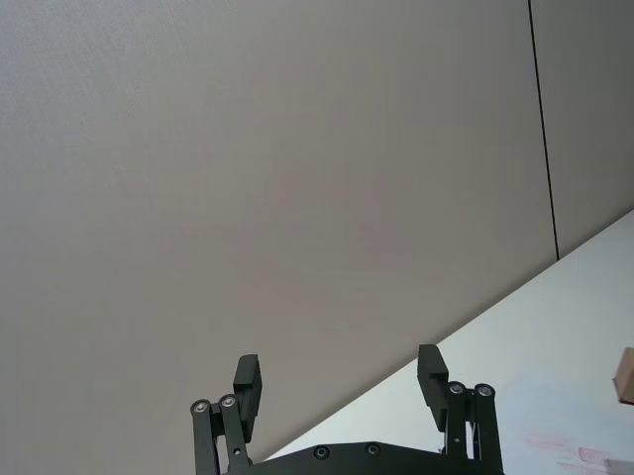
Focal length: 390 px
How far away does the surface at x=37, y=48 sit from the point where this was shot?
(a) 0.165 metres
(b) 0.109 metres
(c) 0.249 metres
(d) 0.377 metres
c
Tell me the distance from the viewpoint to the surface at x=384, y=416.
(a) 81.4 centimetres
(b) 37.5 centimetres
b
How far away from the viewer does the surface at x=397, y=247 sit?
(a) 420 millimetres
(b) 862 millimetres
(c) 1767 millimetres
a
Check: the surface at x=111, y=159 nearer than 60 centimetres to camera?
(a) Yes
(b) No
a
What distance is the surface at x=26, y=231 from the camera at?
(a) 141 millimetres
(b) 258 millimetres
b
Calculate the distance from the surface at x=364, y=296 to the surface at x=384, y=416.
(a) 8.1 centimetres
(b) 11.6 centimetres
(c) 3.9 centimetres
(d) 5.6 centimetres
b
